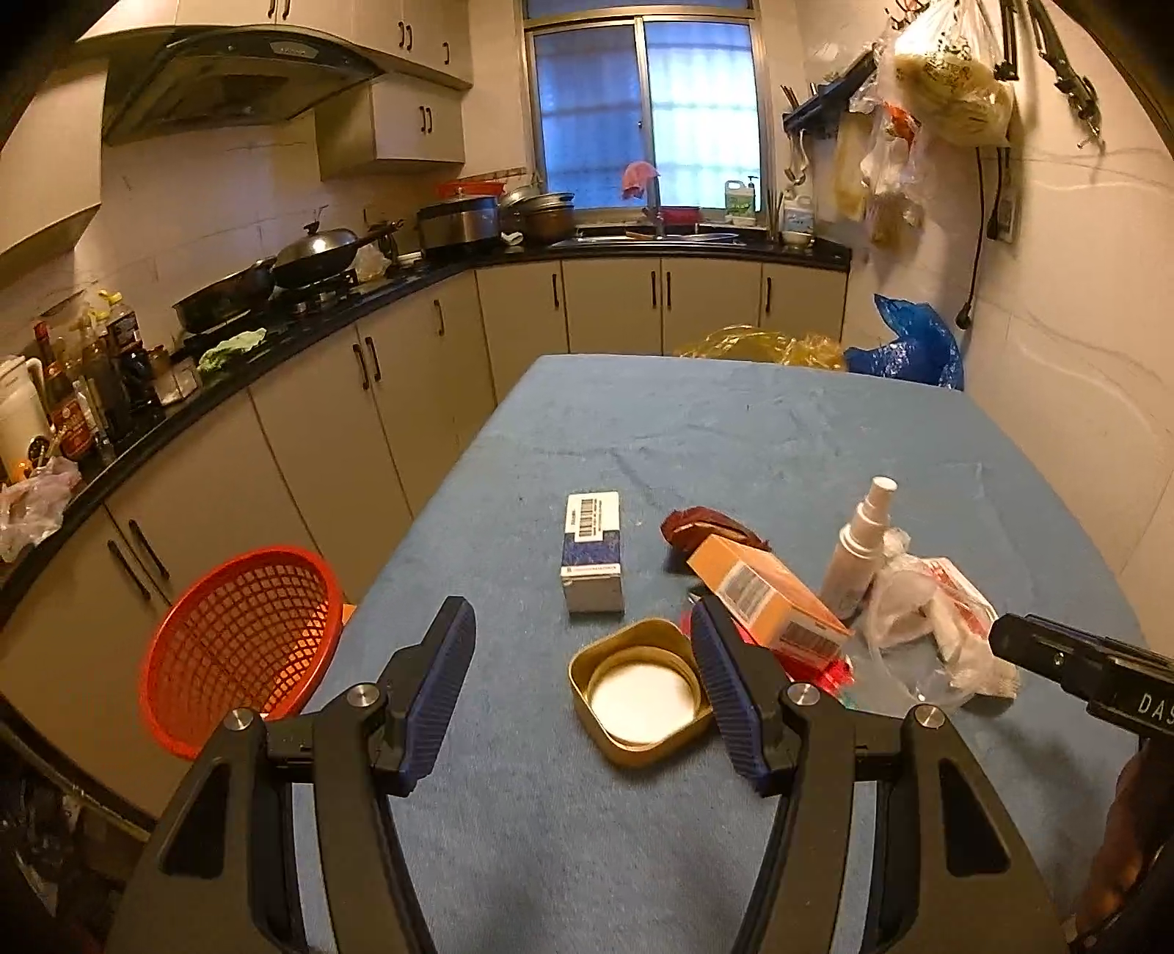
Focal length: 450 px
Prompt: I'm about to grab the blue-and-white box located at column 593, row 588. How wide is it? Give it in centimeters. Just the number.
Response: 3.4

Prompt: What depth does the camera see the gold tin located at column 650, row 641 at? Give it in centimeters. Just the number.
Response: 23.0

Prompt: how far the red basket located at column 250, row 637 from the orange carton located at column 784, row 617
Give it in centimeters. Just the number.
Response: 44.2

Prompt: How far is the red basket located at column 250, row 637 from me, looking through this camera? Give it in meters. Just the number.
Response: 0.328

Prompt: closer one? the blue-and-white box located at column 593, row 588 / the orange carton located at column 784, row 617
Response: orange carton

